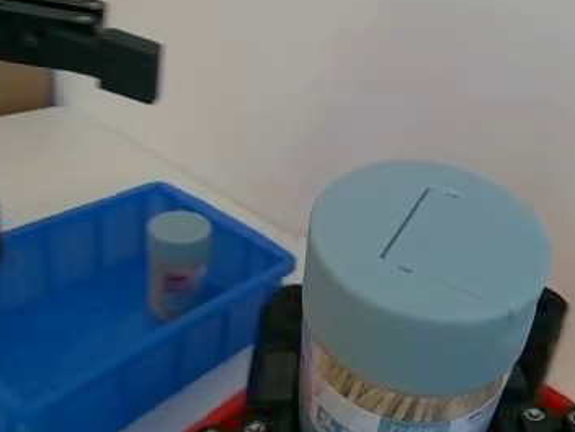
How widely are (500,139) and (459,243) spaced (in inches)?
16.01

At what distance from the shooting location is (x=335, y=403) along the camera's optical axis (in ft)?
0.400

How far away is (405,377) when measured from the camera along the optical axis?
106 mm

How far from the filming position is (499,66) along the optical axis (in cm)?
47.1

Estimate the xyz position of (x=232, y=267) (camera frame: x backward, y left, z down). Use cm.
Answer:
(-57.2, 4.5, 4.4)

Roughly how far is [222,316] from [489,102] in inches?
10.25

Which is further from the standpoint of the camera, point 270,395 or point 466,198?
point 270,395

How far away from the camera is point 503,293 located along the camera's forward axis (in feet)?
0.340

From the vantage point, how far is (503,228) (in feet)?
0.382

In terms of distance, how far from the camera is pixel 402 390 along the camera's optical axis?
0.109m

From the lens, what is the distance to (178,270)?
1.722 feet

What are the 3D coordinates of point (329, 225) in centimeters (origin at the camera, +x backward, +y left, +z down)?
(-11.6, -0.8, 0.2)

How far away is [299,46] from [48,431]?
37.6 centimetres

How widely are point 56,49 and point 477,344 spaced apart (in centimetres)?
16.0

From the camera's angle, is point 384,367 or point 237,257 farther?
point 237,257

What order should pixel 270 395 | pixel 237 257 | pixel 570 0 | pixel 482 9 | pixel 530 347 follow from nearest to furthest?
pixel 270 395 → pixel 530 347 → pixel 570 0 → pixel 482 9 → pixel 237 257

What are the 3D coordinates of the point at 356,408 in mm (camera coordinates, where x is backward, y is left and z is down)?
(-118, -13, 35)

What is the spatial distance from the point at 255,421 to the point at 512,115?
396 millimetres

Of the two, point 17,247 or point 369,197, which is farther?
point 17,247

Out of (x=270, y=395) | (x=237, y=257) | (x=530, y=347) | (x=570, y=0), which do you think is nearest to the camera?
(x=270, y=395)

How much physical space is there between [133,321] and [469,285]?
0.482 m

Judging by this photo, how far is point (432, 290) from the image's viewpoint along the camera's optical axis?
4.05 inches

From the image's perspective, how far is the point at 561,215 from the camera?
0.475 metres
